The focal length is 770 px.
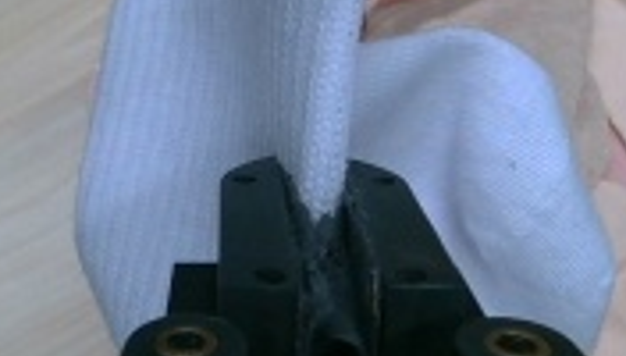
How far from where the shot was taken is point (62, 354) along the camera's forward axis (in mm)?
294

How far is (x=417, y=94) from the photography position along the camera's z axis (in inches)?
6.52

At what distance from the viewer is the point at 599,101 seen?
1.034 feet

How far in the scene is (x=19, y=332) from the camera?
0.969ft

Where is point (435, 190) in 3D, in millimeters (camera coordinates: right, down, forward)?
(24, 3, 159)

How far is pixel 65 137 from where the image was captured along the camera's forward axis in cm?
31.9

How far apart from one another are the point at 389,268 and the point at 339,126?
3.0 centimetres

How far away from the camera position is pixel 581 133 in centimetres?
30.5

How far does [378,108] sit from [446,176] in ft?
0.068

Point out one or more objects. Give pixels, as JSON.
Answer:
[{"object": "ribbed white sock", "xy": [236, 26]}]

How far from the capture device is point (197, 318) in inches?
2.93

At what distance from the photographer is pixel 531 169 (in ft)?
0.505

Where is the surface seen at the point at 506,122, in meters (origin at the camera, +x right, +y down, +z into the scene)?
(0.038, -0.011, 0.157)

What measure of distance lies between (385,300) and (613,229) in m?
0.248
